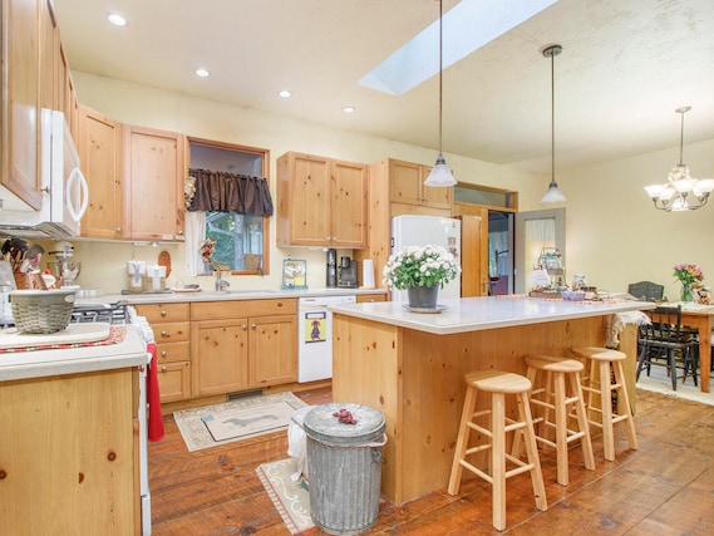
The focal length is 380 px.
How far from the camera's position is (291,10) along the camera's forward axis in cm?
254

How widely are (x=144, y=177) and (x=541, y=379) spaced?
3.49 m

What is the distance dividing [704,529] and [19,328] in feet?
9.73

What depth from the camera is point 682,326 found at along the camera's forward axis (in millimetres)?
4402

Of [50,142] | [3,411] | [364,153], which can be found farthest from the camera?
[364,153]

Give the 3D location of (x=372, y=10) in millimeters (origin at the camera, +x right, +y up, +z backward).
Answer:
(96, 1710, -2563)

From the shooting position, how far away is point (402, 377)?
1.94m

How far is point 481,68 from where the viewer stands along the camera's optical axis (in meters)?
3.35

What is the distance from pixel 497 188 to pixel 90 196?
5.60 m

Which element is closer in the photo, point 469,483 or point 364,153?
point 469,483

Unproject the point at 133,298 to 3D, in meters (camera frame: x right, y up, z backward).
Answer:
(-1.76, -0.24, -2.96)

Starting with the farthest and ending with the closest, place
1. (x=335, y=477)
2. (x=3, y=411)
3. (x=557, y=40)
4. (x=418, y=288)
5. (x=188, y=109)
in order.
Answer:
(x=188, y=109) > (x=557, y=40) > (x=418, y=288) > (x=335, y=477) > (x=3, y=411)

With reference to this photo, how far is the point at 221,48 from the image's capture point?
9.67ft

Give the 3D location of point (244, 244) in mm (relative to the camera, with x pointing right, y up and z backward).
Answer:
(-1226, 257, -4108)

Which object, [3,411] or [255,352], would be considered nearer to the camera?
[3,411]

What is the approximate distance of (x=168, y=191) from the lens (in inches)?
132

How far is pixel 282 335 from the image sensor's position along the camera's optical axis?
11.8 feet

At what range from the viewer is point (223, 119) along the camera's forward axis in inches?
154

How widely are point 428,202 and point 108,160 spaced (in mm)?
3290

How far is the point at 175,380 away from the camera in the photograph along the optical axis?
120 inches

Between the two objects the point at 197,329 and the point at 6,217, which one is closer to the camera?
the point at 6,217

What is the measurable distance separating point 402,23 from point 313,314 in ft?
8.22

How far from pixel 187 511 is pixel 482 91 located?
4.04 metres
